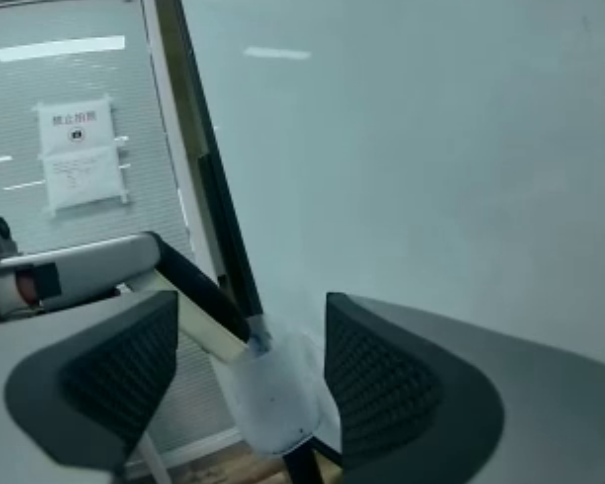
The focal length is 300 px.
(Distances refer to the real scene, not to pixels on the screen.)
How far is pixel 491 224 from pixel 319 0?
140 mm

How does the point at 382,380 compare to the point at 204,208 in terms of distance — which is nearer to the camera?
the point at 382,380

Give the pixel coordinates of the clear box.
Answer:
[283, 390]

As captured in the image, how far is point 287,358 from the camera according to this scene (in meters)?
0.236

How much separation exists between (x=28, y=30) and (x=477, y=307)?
171.9 centimetres

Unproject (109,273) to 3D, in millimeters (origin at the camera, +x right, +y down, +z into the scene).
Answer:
(-109, 24, 156)

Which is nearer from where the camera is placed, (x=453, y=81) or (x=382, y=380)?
(x=382, y=380)

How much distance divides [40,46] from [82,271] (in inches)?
58.40

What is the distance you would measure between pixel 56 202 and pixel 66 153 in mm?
206

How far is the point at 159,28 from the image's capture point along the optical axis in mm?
1089

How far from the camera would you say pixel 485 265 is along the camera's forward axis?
0.408 feet

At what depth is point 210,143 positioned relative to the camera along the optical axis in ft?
0.922

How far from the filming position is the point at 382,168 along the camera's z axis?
14.7 centimetres

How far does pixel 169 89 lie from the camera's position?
3.740 ft

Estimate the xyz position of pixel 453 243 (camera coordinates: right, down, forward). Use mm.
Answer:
(67, 3, 133)

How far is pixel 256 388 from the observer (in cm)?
22.6

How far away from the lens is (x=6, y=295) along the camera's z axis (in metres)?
0.127

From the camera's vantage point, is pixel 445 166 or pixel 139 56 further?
pixel 139 56
